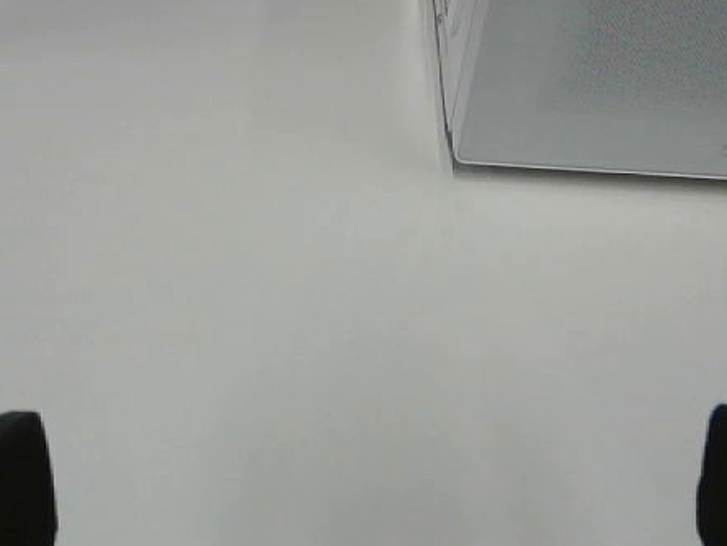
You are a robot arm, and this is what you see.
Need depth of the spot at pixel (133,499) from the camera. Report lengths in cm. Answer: 36.4
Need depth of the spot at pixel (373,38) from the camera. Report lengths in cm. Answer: 62.4
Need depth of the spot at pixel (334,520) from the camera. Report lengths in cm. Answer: 36.4
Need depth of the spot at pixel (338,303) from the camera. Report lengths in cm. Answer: 44.9
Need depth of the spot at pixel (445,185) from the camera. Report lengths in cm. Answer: 51.9
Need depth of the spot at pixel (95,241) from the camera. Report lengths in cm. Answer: 46.5
